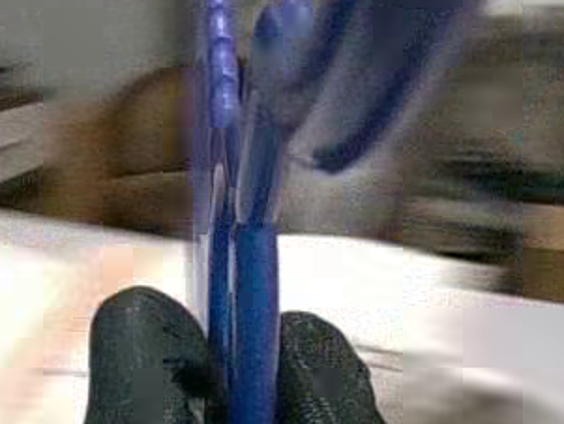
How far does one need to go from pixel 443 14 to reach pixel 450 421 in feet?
0.821

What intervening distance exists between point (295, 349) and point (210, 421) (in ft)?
0.044

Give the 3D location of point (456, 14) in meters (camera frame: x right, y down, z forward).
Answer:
(0.010, -0.012, 0.051)

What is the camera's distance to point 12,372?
0.994 feet

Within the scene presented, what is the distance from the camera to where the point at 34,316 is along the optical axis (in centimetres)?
34.1

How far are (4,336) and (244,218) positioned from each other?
283 mm

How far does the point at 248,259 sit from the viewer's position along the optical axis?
0.073 meters

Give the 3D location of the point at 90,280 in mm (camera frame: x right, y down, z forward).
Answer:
(-96, 35, 368)

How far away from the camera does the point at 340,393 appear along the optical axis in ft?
0.245

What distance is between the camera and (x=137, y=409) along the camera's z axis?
0.067 m

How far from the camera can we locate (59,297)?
35.5 cm

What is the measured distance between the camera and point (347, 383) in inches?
3.02

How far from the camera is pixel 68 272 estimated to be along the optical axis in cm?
38.1
